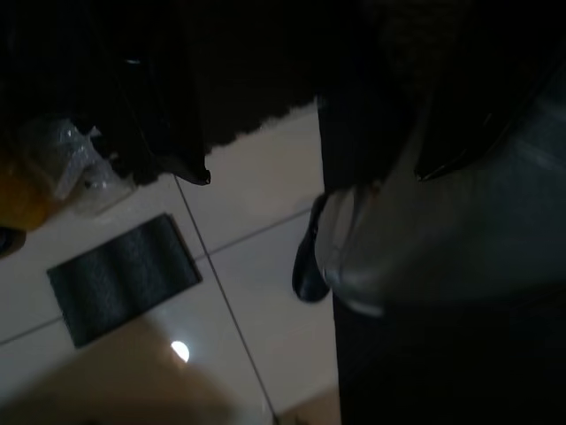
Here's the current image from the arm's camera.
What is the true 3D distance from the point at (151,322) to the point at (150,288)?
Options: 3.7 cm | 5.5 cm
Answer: 5.5 cm
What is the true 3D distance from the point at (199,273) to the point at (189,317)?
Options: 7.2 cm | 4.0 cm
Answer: 7.2 cm
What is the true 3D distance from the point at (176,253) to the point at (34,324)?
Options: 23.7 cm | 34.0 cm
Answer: 23.7 cm
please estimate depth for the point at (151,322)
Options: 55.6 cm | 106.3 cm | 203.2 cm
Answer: 55.6 cm
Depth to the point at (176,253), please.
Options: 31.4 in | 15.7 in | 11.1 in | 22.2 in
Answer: 22.2 in
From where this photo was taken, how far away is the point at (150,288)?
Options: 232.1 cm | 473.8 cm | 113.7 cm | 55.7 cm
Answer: 55.7 cm
